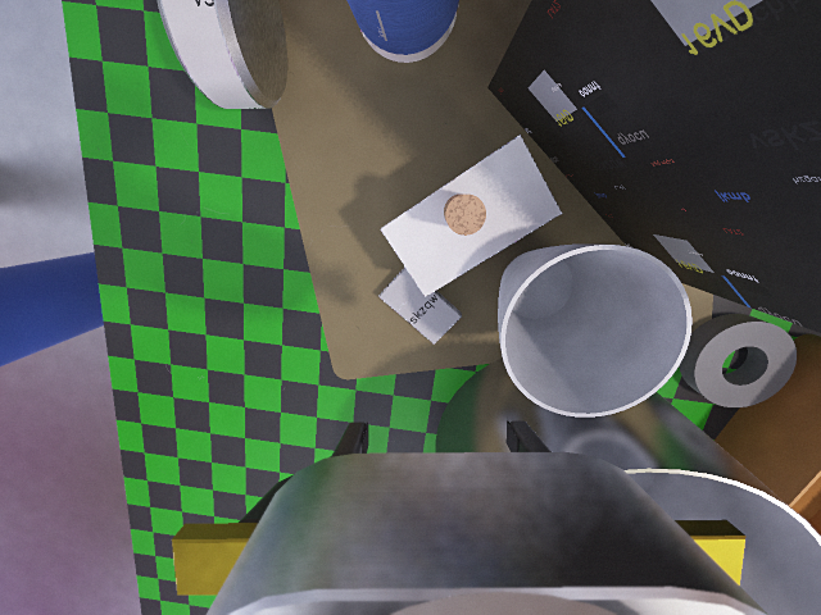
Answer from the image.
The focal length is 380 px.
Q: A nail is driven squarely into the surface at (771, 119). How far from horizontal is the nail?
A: About 0 degrees.
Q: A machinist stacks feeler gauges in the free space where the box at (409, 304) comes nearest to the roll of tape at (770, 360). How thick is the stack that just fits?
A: About 0.178 metres.
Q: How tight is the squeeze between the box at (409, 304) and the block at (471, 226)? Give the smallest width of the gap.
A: About 0.004 metres.
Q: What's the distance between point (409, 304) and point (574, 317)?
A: About 0.122 metres.
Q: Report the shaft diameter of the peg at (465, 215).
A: About 0.019 metres.
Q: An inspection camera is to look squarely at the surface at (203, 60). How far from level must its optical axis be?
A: About 49 degrees.
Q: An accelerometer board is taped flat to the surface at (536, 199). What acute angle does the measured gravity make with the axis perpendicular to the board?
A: About 0 degrees.
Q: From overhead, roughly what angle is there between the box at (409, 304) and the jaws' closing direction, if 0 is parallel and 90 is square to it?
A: About 42 degrees.
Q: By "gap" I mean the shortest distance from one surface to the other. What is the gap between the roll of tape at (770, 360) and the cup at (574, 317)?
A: About 0.094 metres.
